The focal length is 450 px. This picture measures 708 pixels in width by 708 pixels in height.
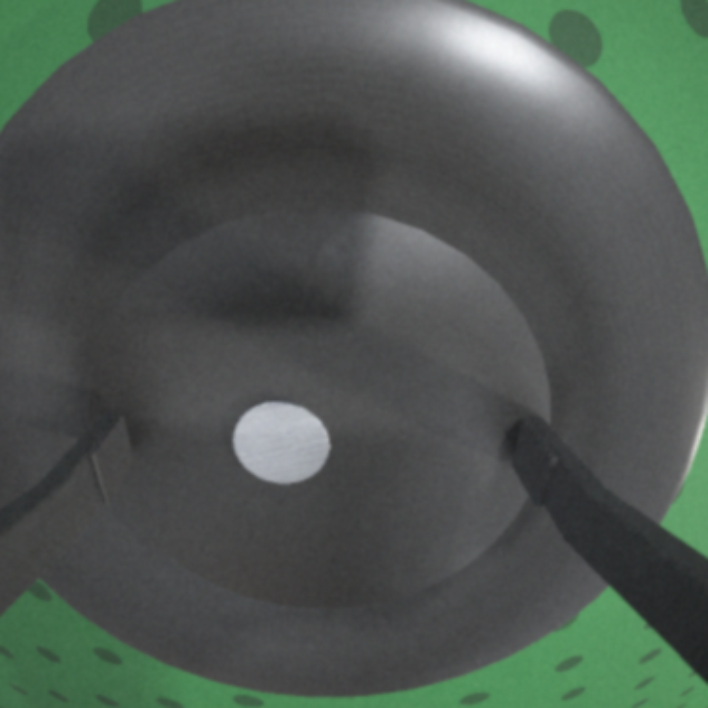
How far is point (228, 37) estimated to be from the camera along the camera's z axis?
0.206 feet

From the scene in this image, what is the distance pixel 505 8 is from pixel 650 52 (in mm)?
40

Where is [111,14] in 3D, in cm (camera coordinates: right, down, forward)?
(-5.4, -7.5, 6.9)

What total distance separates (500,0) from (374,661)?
7.45 inches

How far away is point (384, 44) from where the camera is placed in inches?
2.56

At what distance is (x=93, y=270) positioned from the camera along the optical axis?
0.275 ft

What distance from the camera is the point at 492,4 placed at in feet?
0.239

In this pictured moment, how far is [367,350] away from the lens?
9.6 centimetres

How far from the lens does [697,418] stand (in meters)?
0.094

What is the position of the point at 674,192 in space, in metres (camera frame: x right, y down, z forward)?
(0.067, -0.032, 0.073)

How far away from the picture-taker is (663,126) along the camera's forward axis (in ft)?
0.270

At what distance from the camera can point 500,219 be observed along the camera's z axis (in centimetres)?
8.3
